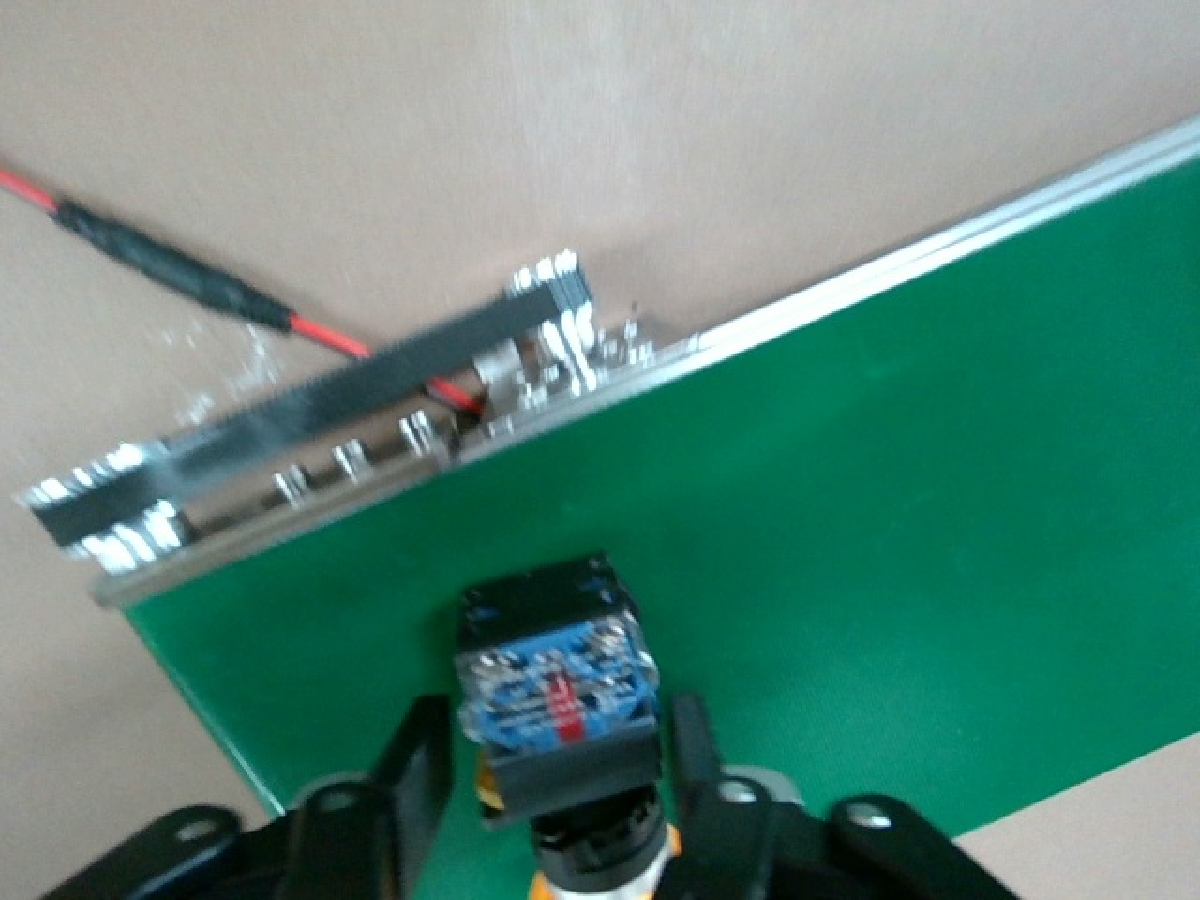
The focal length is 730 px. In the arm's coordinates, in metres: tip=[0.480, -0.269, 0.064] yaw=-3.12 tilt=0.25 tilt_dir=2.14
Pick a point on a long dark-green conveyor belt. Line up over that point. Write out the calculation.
Long dark-green conveyor belt: pixel (902, 529)
Spot straight below the gripper: (560, 733)
Error right in the image ~ 0.081 m
Error up in the image ~ 0.041 m
Image right, in the arm's axes = (cos(yaw), sin(yaw)) = (cos(-3.12), sin(-3.12)) = (-1.000, -0.022)
Image up, in the arm's axes = (-sin(yaw), cos(yaw)) = (0.022, -1.000)
Move = error right * image right + error up * image up = 0.081 * (-1.000, -0.022) + 0.041 * (0.022, -1.000) = (-0.080, -0.043) m
Goal = tip + move = (0.480, -0.269) + (-0.080, -0.043) = (0.400, -0.312) m
Distance to move = sqrt((-0.080)**2 + (-0.043)**2) = 0.091 m
Lined up before the move (within 0.02 m)? 0.091 >= 0.02, so no
